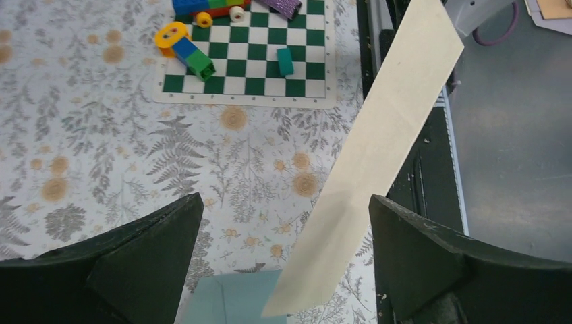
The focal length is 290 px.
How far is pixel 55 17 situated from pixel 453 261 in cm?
75.8

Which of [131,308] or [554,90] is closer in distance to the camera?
[131,308]

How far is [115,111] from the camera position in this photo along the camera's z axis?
20.11 inches

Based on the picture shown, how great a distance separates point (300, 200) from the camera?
0.481 metres

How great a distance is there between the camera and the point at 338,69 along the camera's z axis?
54.8 centimetres

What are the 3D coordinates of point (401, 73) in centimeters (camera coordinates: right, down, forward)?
(6.2, -5.0, 15.6)

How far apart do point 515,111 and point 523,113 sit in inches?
0.54

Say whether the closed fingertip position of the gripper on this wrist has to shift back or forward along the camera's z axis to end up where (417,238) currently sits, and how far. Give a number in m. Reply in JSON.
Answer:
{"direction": "back", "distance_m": 0.055}

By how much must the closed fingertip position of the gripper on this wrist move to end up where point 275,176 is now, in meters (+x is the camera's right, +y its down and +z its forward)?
(-0.018, 0.000, 0.341)

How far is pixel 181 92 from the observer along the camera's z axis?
1.718 ft

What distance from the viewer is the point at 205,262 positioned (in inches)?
17.70

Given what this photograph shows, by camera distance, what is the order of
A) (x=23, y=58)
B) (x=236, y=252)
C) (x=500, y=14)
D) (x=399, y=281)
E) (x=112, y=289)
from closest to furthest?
(x=112, y=289) < (x=399, y=281) < (x=236, y=252) < (x=23, y=58) < (x=500, y=14)

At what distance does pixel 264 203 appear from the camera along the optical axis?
1.566 ft

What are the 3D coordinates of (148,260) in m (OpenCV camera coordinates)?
(-0.045, 0.031, 0.094)

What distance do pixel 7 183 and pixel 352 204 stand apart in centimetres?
58.4

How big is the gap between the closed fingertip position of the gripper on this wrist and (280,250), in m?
0.331

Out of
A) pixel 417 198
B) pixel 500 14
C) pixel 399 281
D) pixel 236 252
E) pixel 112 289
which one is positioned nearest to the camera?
pixel 112 289

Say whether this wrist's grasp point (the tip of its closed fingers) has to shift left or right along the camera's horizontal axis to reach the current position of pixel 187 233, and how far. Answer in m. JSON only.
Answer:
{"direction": "left", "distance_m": 0.043}

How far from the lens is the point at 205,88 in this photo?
528 millimetres

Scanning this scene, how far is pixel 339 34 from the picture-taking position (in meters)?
0.569

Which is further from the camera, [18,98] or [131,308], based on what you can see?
[18,98]

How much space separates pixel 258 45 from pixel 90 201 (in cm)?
40.1

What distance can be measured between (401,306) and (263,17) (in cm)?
58.6

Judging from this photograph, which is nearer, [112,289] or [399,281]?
[112,289]

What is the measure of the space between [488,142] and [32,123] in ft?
2.650

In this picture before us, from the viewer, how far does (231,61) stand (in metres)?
0.544

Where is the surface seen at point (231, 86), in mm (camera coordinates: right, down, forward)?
(-102, -145, 530)
